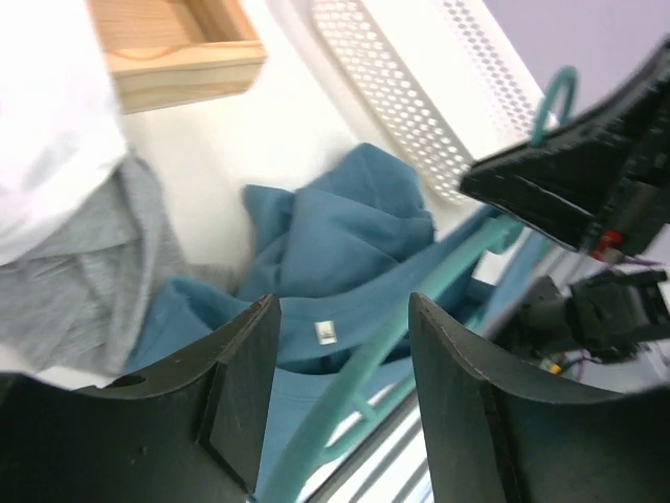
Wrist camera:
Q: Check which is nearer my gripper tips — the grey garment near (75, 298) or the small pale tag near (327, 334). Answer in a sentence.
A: Of the grey garment near (75, 298) and the small pale tag near (327, 334), the manipulator's fingertips sit nearer to the small pale tag.
